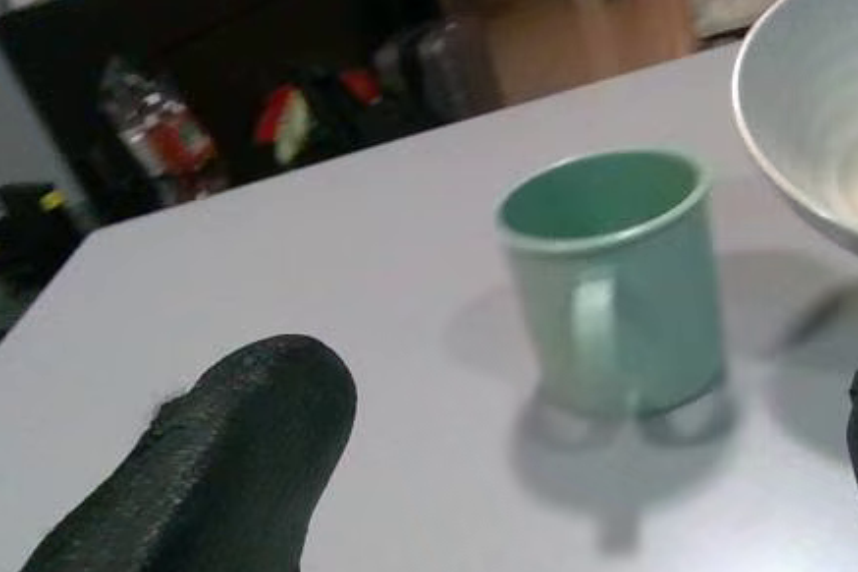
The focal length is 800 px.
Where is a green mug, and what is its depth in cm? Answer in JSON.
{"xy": [631, 240], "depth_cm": 26.0}
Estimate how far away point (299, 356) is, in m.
0.091
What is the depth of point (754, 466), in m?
0.274
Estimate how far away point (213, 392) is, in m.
0.079
